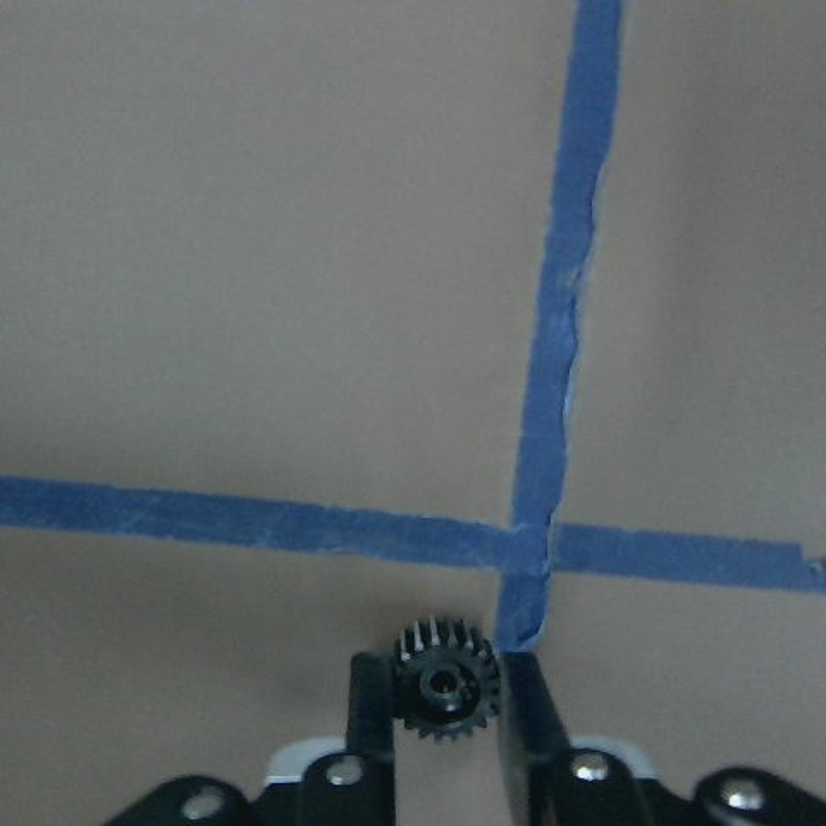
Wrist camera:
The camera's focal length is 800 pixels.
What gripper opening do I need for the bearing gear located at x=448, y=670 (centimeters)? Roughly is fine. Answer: roughly 2 centimeters
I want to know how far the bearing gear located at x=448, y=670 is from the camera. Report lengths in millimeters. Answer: roughly 152 millimeters
